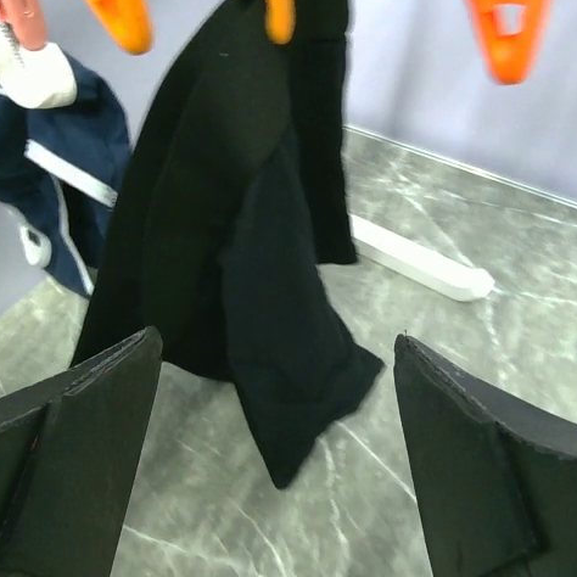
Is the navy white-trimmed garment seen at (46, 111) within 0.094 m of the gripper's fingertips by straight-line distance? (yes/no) no
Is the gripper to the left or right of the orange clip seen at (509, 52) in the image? left
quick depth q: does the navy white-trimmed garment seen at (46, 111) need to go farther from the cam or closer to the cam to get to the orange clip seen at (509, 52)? closer
